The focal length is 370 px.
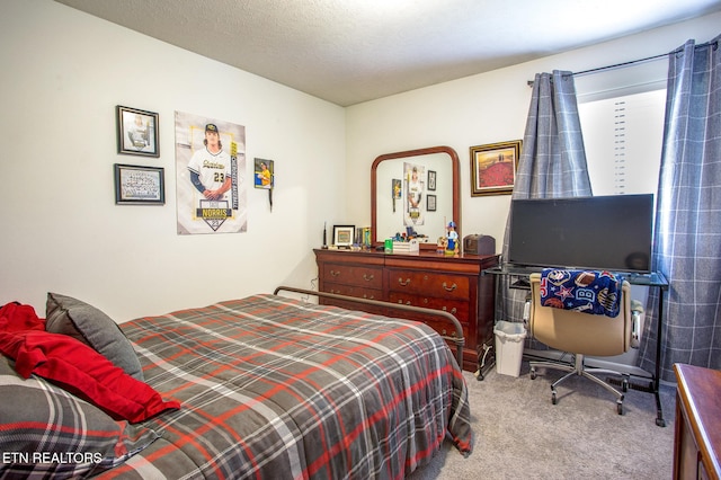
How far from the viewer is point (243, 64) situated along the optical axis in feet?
10.9

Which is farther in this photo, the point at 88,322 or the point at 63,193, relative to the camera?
the point at 63,193

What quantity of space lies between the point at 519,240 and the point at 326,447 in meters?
2.45

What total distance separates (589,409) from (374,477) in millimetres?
1775

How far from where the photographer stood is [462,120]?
12.0ft

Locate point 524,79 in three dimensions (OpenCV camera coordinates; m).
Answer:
(1.45, -1.42, 3.29)

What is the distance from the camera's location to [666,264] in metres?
2.65

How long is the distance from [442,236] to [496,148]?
38.5 inches

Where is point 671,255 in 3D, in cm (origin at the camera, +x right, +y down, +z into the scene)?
(219, 11, 261)

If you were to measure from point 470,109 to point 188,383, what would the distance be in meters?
3.33

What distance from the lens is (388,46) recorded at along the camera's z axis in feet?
9.77

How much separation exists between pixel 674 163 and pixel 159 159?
3.76 meters

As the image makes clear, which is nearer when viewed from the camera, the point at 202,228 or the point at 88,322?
the point at 88,322

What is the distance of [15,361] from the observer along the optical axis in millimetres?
997

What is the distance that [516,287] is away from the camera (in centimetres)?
283

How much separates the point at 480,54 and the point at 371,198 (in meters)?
1.85

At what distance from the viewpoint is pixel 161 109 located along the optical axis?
2.88 meters

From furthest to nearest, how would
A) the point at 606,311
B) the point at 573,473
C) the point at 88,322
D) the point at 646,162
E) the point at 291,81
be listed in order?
the point at 291,81
the point at 646,162
the point at 606,311
the point at 573,473
the point at 88,322

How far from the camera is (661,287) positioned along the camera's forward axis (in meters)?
2.36

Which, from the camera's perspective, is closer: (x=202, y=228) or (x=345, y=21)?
(x=345, y=21)

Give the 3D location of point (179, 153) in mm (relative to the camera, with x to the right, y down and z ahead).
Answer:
(-1456, -694, 2986)

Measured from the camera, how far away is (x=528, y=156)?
314cm

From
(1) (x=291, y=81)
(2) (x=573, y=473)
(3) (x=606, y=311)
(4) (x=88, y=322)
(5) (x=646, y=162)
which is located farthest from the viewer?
(1) (x=291, y=81)
